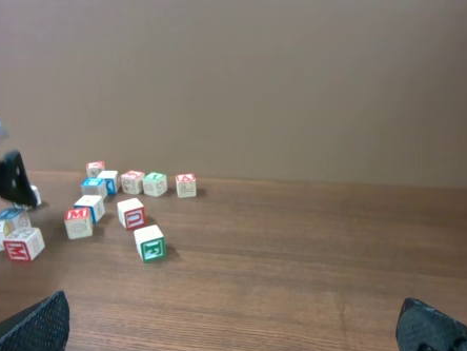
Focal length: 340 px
<question>Would someone who claims the football cube near (129, 207) lies left of the image centre be mistaken?</question>
<answer>no</answer>
<question>If the robot shifts sideways to the camera's left, does it go away from or toward the football cube near (129, 207)?</question>
<answer>toward</answer>
<question>To come at the cat cube near (150, 247) from its side facing the gripper, should you approach it from its right or left, in the camera's view?</question>
<answer>right</answer>
